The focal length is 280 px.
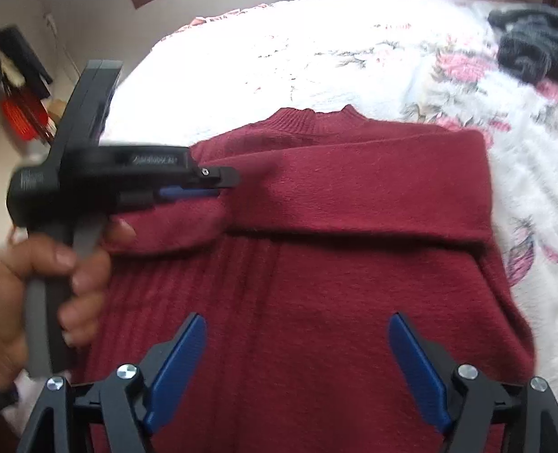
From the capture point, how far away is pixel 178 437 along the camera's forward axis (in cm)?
15.8

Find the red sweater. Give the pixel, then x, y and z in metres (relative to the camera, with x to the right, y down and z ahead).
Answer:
[342, 266], at (0.048, 0.030, 0.207)

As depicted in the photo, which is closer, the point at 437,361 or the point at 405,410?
the point at 437,361

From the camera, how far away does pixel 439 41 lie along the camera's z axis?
44.1cm

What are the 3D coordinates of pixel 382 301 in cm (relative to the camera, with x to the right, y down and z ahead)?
(7.1, 5.1, 17.9)

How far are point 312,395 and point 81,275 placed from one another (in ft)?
0.567

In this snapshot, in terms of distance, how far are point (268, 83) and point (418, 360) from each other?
510 mm

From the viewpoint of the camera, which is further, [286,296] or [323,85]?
[323,85]

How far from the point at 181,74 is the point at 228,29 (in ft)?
1.161

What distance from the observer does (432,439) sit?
0.116 meters

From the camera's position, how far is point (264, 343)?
7.40 inches

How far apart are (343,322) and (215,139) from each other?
11.33 inches

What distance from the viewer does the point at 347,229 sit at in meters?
0.221

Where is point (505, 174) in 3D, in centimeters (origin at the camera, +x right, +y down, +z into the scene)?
(23.4, -6.0, 21.9)

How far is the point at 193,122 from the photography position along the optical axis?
459 millimetres

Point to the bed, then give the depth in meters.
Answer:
(342, 54), 0.483 meters

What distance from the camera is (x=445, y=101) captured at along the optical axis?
317 mm

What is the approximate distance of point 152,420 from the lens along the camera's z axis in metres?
0.060

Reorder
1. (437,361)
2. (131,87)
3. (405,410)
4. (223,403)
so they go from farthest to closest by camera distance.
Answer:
(131,87) → (223,403) → (405,410) → (437,361)
